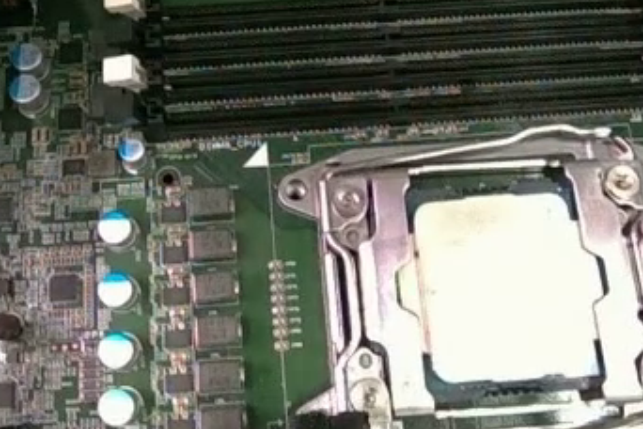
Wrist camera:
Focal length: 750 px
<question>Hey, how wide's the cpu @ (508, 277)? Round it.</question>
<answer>2 inches</answer>
